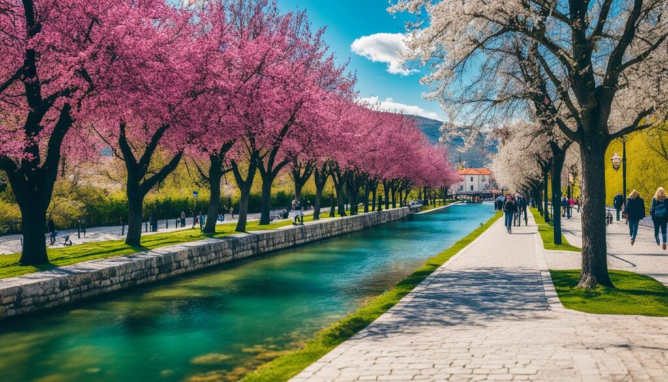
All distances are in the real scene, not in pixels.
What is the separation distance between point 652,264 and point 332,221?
2182cm

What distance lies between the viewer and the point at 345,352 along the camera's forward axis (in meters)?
7.45

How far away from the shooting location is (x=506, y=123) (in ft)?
47.1

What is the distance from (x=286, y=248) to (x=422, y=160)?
146 ft

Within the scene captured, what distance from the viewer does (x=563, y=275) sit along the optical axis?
1336 cm

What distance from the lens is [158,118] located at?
61.7 feet

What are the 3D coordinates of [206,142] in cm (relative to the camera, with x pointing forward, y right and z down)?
(2042, -494, -187)

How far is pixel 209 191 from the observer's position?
52.9 metres

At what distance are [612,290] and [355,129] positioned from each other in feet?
96.6

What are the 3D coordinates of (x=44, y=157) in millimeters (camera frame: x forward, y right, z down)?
(30609, -16807, -1971)

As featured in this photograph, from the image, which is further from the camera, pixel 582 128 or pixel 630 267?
pixel 630 267

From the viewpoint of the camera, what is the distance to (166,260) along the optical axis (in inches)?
680

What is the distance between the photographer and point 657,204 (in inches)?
694

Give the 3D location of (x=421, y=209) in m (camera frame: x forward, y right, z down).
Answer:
(75.44, 12.47, 2.62)

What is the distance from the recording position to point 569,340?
7531 mm

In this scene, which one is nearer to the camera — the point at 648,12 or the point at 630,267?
the point at 648,12

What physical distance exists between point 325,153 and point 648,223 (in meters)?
20.5

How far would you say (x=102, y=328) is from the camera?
11.3 metres

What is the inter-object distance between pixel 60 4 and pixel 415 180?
58407mm

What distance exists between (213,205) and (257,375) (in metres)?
20.1

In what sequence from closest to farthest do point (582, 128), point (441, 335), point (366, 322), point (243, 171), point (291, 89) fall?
1. point (441, 335)
2. point (366, 322)
3. point (582, 128)
4. point (291, 89)
5. point (243, 171)

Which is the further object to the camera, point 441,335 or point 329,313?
point 329,313

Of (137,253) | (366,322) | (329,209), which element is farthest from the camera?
(329,209)
